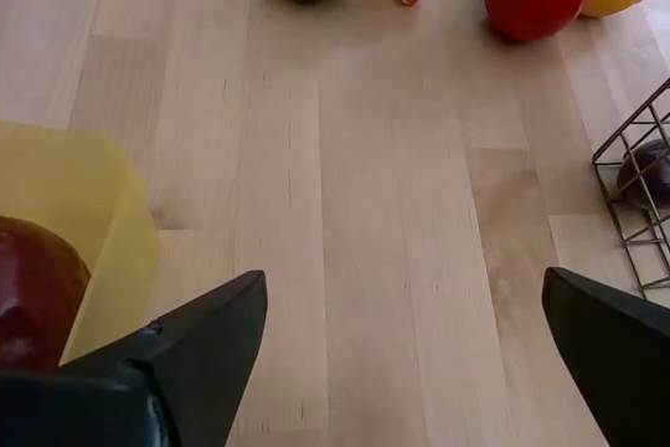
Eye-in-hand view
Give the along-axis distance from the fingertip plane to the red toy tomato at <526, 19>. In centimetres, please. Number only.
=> 22
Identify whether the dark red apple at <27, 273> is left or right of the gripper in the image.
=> left
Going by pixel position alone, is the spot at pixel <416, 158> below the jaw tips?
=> No.
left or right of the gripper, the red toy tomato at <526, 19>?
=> right
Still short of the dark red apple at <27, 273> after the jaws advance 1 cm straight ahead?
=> Yes.
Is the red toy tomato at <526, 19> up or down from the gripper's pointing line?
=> up
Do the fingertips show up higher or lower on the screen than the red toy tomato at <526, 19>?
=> Lower.
